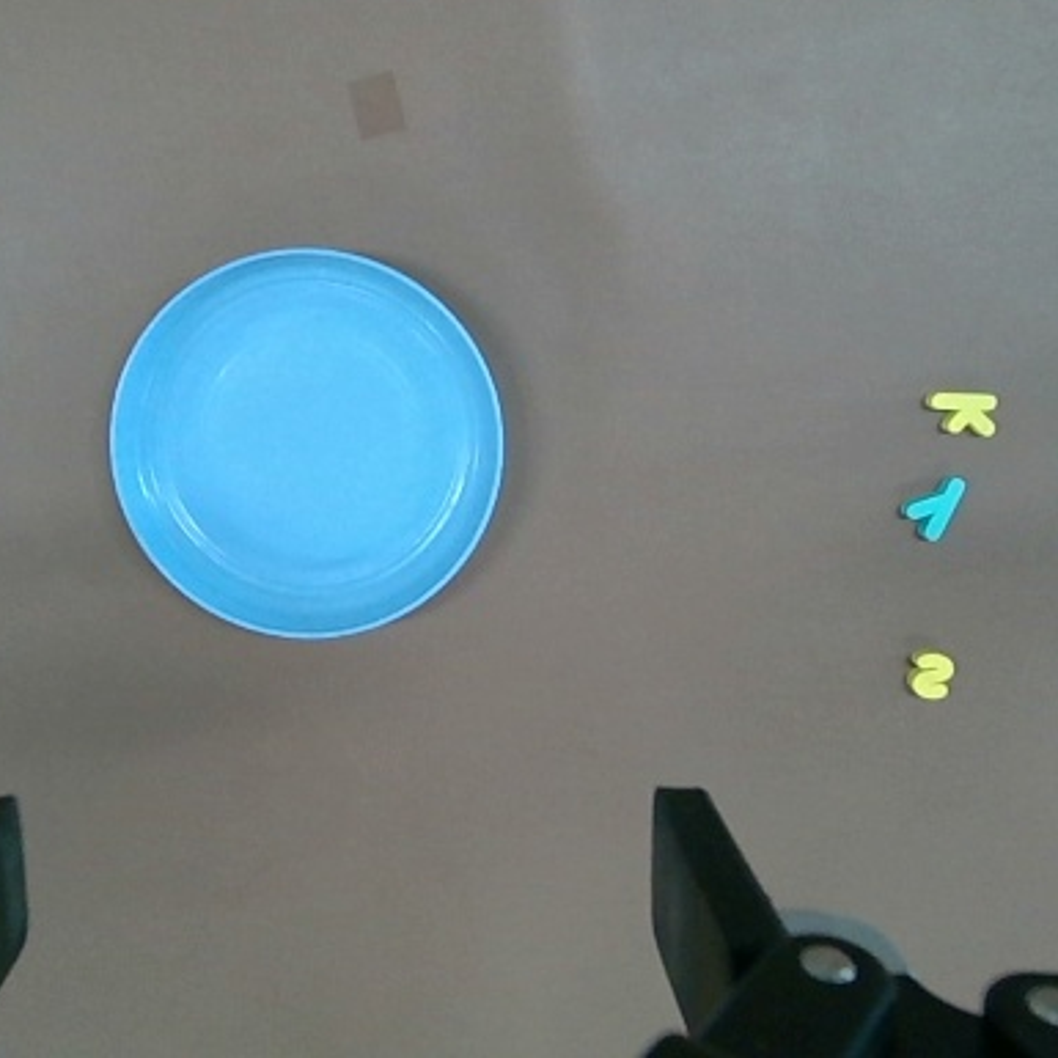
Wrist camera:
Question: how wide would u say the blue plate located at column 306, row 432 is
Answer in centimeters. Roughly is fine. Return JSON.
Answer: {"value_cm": 20}

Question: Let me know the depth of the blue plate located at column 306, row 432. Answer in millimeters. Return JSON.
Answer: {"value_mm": 554}

